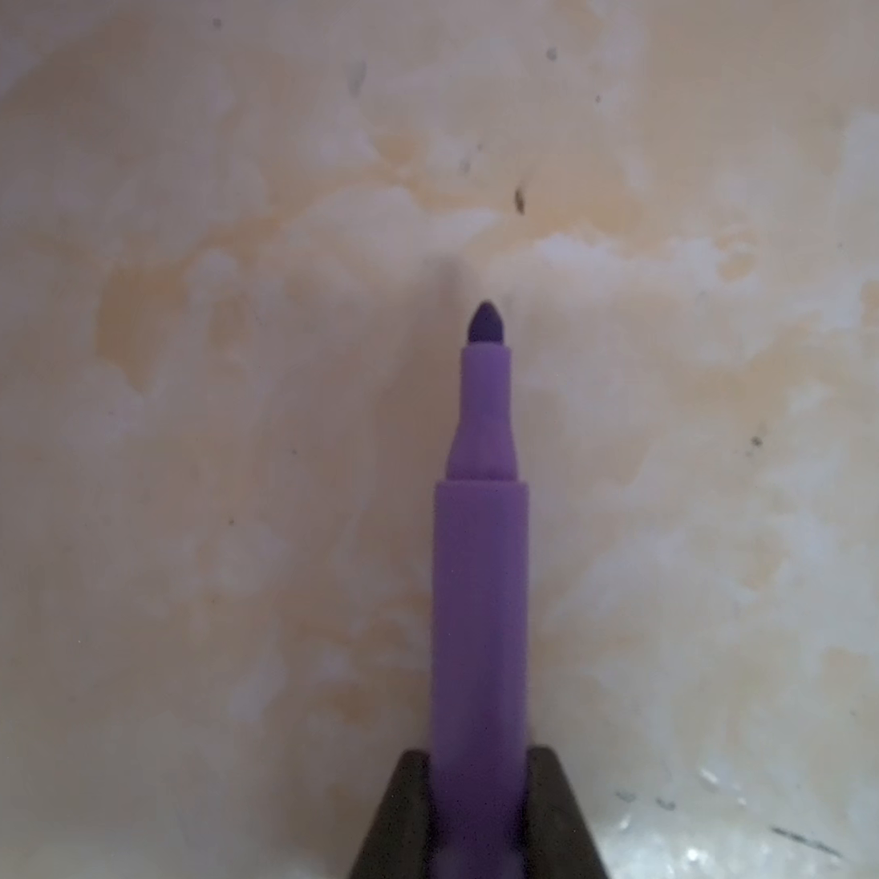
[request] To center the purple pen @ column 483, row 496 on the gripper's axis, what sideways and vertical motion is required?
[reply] 2 millimetres to the right, 48 millimetres up
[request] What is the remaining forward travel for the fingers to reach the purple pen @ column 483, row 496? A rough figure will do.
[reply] Roughly 1 centimetre
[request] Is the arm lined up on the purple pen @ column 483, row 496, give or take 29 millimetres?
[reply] No
